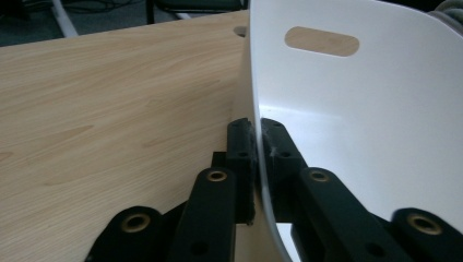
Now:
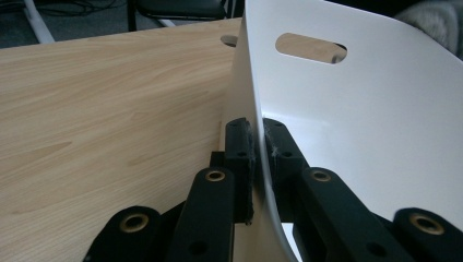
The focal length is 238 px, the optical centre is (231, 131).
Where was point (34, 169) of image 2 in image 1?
[61, 148]
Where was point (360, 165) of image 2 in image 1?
[368, 151]
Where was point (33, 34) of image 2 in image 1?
[59, 30]
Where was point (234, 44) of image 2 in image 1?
[245, 36]
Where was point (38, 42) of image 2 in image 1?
[64, 36]
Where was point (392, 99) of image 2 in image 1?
[402, 86]
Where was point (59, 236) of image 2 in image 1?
[83, 206]
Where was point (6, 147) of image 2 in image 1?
[38, 129]
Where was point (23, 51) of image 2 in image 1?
[51, 45]
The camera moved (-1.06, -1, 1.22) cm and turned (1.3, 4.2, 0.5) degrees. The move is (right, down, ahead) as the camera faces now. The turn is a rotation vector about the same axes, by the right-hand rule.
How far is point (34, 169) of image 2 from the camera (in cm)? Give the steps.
In image 1: (61, 148)
Lens distortion: small
Corrected for the turn = (61, 148) rotated by (-1.3, -4.2, -0.5) degrees = (33, 156)
Parallax in y = 156 - 169 = -13 px
Pixels from centre = 156 - 131 = 25 px
Depth = (focal length * move down - pixels from centre * move ahead) / parallax = (238 * (-1) - 25 * 1.22) / (-13) = (-238 - 30.5) / (-13) = -268.5 / (-13) = 20.7 cm
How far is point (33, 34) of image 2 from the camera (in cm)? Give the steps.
In image 1: (59, 30)
Lens distortion: small
Corrected for the turn = (59, 30) rotated by (-1.3, -4.2, -0.5) degrees = (32, 32)
Parallax in y = 32 - 34 = -2 px, too small to triangulate
Estimated depth: about 133.8 cm
